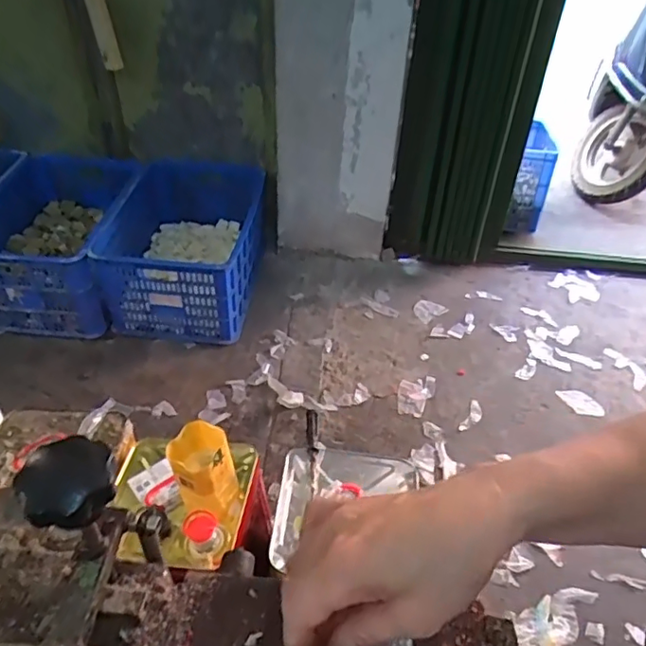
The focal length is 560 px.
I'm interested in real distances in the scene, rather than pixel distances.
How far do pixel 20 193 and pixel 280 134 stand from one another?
0.886m

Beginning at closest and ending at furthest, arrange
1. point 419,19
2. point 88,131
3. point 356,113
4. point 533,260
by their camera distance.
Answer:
point 419,19 < point 356,113 < point 88,131 < point 533,260

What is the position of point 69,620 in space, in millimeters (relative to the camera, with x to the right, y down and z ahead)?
(-121, 143, 270)

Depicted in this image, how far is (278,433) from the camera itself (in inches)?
59.73

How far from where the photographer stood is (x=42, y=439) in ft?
3.431

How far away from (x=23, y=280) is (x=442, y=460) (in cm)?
127.2

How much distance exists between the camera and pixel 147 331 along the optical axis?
1.732 meters

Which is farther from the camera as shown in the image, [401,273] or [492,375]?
[401,273]

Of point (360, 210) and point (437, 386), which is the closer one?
point (437, 386)

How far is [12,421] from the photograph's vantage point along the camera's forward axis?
1085mm

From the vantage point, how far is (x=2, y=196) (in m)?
1.805

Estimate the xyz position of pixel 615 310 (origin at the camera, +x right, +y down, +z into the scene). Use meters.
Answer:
(1.086, -0.048, 2.096)

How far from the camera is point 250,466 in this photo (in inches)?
39.41

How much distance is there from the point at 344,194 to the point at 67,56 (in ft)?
3.140

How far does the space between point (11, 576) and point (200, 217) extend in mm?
1875

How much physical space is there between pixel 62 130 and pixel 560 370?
1.836m

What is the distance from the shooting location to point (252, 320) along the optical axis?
1.807 metres

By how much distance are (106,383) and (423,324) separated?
39.73 inches

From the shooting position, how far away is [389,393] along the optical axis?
5.325ft

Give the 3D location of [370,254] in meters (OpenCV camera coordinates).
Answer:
(0.177, -0.255, 2.091)

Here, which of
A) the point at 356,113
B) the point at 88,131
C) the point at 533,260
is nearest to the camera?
the point at 356,113

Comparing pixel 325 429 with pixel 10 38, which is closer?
pixel 325 429

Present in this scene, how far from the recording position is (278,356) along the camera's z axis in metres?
1.729
